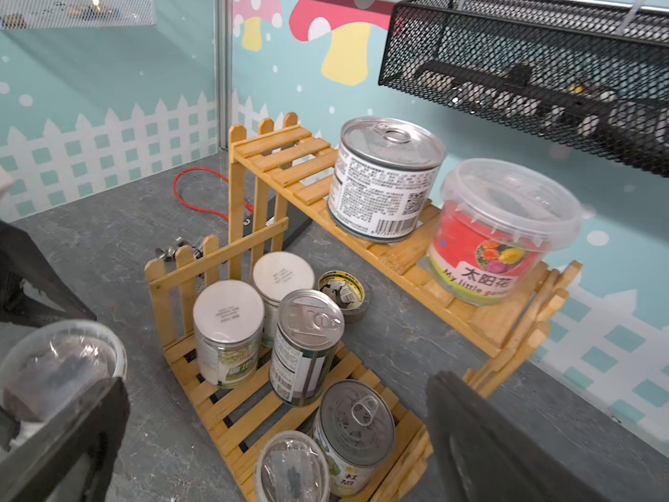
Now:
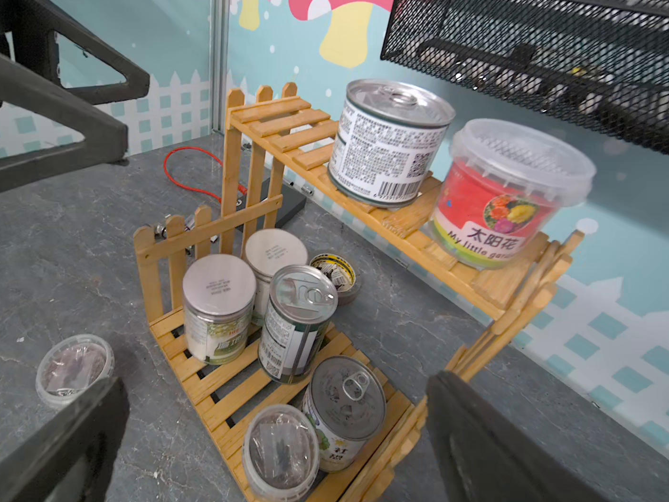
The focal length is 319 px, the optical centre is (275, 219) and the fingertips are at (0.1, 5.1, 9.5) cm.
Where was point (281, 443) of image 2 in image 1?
[292, 470]
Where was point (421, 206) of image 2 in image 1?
[420, 239]
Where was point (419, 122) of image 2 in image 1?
[410, 166]
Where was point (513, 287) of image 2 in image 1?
[510, 323]
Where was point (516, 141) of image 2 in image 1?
[507, 181]
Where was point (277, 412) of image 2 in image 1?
[288, 439]
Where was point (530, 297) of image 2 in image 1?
[525, 335]
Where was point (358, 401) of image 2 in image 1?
[367, 426]
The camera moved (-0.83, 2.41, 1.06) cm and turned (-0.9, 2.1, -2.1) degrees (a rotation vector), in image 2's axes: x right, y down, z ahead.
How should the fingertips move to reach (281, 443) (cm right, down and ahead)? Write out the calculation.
Match in image 1: (292, 470)
Lens distortion: small, but non-square pixels can throw off triangulation
Estimated depth ≈ 29.4 cm
Right of the camera ≈ 0.6 cm
Down from the camera ≈ 19.3 cm
From the fingertips = (right, down, depth) − fingertips = (0.6, 19.3, 29.4) − (0.1, 5.1, 9.5) = (0.5, 14.2, 19.9) cm
Between the fingers? no
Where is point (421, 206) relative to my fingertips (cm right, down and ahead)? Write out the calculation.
Match in image 1: (420, 239)
Lens distortion: small, but non-square pixels can throw off triangulation
Estimated depth ≈ 24.7 cm
Right of the camera = (x − centre x) × depth ÷ focal length = (421 − 275) × 24.7 ÷ 319 = 11.3 cm
Down from the camera = (y − centre y) × depth ÷ focal length = (206 − 219) × 24.7 ÷ 319 = -1.0 cm
From the fingertips = (right, down, depth) − fingertips = (11.3, -1.0, 24.7) − (0.1, 5.1, 9.5) = (11.2, -6.1, 15.2) cm
Between the fingers? no
